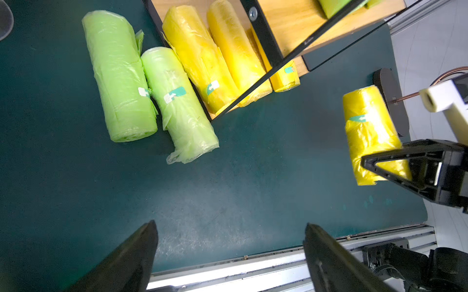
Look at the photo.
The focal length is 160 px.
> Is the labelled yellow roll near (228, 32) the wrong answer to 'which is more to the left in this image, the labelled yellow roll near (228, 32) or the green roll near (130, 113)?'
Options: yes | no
yes
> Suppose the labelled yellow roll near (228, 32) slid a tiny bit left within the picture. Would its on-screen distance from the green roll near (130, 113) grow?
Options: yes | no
no
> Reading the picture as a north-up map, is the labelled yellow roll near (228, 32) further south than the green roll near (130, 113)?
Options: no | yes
no
